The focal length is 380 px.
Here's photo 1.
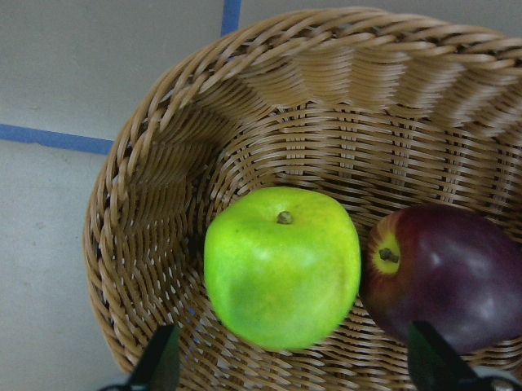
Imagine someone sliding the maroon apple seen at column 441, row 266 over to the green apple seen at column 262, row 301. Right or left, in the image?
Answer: left
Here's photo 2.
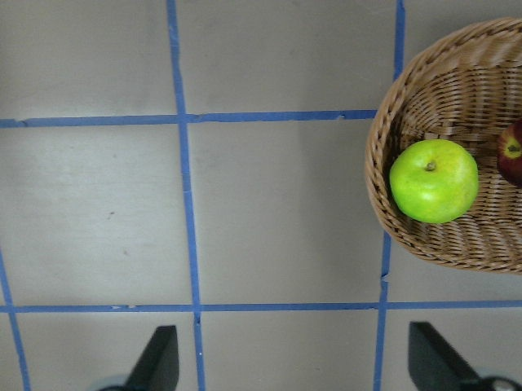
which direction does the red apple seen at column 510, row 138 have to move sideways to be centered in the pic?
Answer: left
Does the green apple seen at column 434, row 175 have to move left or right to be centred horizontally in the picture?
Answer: left
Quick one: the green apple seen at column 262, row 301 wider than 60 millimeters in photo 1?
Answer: Yes
